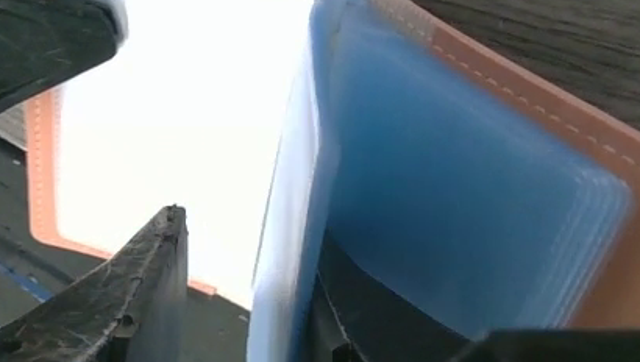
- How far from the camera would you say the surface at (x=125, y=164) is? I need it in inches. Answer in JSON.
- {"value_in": 6.8}
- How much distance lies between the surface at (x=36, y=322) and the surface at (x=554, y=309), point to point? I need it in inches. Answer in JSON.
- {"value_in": 3.7}
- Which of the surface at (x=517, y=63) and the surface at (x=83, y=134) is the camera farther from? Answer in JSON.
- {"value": "surface at (x=83, y=134)"}
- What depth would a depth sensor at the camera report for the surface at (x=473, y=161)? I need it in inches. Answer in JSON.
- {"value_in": 5.1}
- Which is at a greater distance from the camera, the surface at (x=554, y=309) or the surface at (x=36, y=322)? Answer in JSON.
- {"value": "surface at (x=554, y=309)"}
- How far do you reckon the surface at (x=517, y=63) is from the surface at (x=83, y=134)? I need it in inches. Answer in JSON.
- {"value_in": 4.2}
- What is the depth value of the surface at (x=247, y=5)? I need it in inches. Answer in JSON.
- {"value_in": 5.7}
